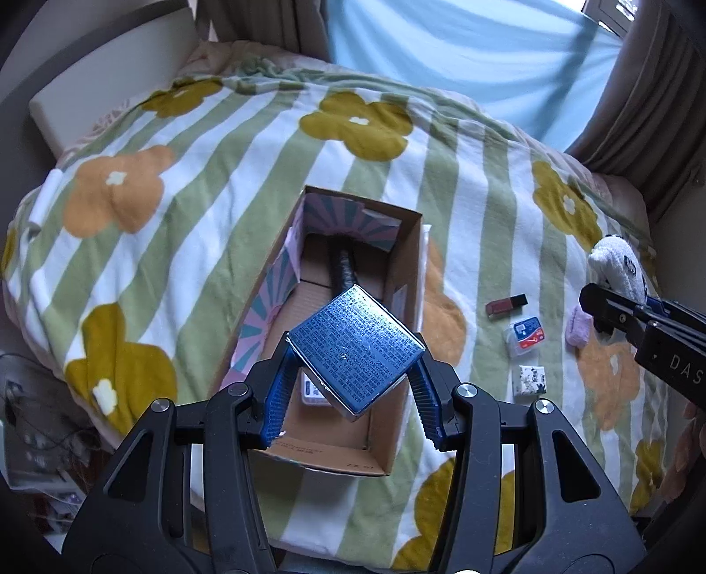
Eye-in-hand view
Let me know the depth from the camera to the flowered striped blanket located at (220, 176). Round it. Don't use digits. Forty-five centimetres.
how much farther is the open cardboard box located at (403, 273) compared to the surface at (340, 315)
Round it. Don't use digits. Twenty-three centimetres.
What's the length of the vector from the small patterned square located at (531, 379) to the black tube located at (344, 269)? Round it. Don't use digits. Thirty-four centimetres.
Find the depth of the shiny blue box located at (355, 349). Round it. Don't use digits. Ten centimetres.
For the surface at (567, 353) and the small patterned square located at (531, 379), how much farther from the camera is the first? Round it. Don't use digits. Five centimetres.
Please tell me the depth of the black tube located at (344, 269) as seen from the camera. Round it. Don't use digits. Thirty-nine centimetres.
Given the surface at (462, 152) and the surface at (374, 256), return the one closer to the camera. The surface at (374, 256).
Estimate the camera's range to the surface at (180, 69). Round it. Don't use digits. Fifty-nine centimetres.
